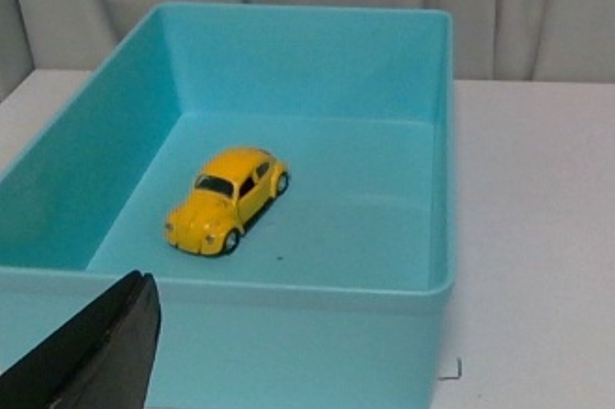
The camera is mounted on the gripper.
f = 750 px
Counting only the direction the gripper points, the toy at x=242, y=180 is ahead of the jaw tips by 317mm.
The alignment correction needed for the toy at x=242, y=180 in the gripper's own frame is 97mm left and 202mm down.
